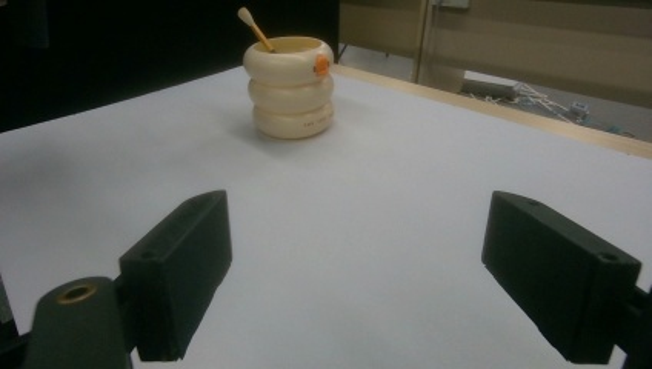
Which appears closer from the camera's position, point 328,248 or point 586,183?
point 328,248

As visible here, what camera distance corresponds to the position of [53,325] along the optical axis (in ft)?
0.170

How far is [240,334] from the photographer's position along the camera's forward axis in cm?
20.7

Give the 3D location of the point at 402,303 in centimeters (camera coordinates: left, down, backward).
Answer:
(-5.1, 7.9, -22.2)

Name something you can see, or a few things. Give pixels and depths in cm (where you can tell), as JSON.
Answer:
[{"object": "stick", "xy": [254, 28]}, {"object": "pot", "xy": [291, 86], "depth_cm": 36.2}]

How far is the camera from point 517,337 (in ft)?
0.659

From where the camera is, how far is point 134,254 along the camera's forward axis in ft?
0.215

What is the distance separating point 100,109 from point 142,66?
0.423 m

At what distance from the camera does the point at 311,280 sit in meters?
0.238

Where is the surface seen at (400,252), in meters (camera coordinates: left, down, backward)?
(-0.058, 0.053, -0.258)

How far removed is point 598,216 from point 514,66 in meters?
1.439

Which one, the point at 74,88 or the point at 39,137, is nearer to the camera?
the point at 39,137

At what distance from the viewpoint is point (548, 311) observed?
0.077 metres

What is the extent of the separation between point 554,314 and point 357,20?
1.951 m

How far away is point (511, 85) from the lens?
213.0 cm

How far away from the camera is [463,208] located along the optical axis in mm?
297

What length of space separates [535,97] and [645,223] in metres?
2.211

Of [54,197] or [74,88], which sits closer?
[54,197]
